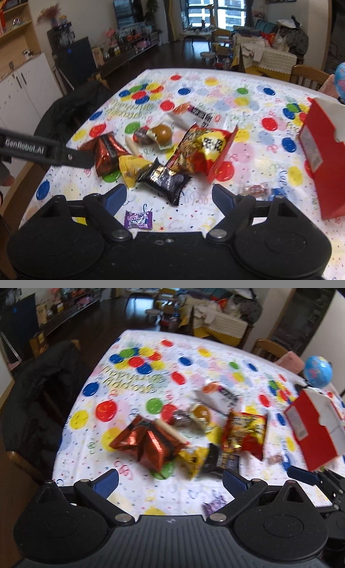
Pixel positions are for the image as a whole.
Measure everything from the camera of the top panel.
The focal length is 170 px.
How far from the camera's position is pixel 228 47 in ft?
8.406

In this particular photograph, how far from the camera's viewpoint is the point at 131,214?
231 millimetres

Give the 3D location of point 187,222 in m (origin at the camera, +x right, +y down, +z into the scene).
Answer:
(0.021, 0.118, 0.215)

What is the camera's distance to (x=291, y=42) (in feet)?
4.275

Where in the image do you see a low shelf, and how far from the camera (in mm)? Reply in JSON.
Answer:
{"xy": [129, 47], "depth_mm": 2831}

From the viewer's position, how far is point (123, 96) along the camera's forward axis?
1.632 ft

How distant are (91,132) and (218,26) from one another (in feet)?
15.801

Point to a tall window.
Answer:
(215,12)

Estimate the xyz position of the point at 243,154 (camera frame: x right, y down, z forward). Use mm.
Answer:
(133, 25, 290)

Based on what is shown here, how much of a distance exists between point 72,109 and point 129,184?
1.462 feet

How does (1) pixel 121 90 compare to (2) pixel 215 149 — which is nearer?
(2) pixel 215 149

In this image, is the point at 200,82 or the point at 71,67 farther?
the point at 71,67

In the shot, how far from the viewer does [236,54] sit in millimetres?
1818

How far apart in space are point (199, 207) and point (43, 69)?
79.54 inches

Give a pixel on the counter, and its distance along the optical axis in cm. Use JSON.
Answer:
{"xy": [251, 90], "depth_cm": 46.0}

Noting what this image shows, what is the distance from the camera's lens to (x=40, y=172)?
1.279m

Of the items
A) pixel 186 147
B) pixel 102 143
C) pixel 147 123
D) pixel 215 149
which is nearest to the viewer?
pixel 215 149

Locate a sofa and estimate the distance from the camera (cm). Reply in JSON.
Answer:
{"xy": [269, 52], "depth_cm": 144.0}

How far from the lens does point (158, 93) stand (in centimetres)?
48.5

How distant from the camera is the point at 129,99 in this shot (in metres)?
0.478

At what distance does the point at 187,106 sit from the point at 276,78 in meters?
1.911
